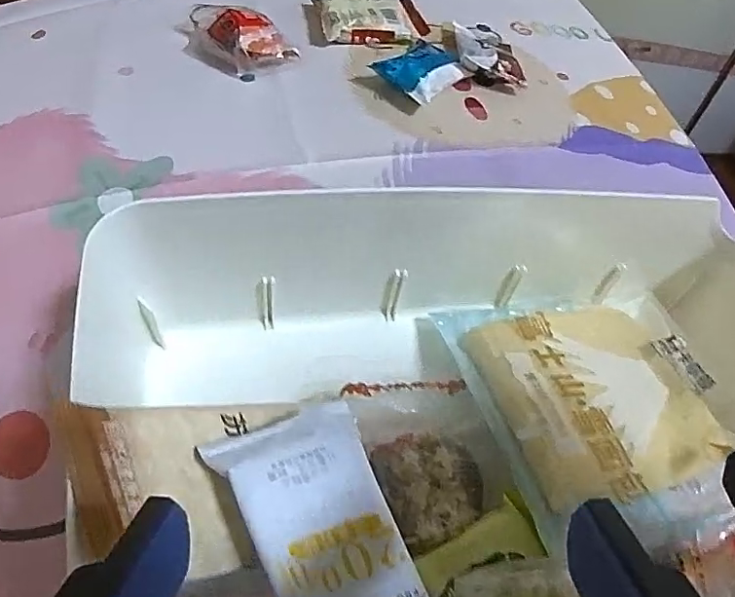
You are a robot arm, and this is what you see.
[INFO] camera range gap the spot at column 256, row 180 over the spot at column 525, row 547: 0.145 m
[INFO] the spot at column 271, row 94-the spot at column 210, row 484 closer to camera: The spot at column 210, row 484
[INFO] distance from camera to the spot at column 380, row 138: 0.372 m
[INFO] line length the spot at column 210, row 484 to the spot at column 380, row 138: 0.256 m
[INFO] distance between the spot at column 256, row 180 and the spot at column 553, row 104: 0.232 m
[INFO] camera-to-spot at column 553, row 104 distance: 0.421 m
